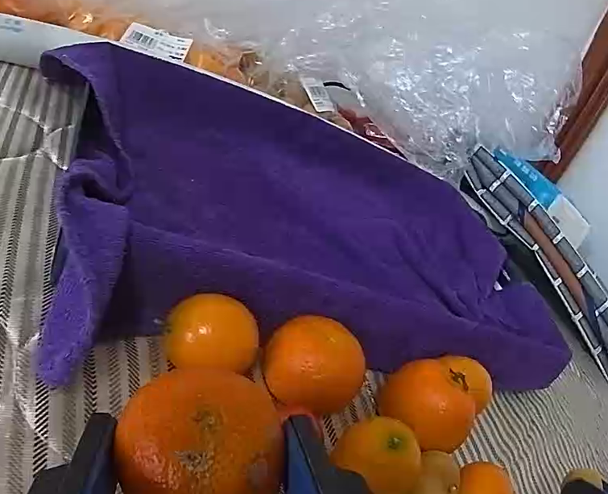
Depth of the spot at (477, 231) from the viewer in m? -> 0.410
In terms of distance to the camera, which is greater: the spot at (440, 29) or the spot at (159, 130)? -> spot at (440, 29)
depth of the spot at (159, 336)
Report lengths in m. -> 0.177
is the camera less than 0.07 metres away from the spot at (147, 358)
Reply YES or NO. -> NO.
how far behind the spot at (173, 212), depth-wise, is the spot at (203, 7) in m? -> 0.180
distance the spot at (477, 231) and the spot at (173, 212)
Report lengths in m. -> 0.275
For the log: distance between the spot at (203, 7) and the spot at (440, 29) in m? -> 0.232
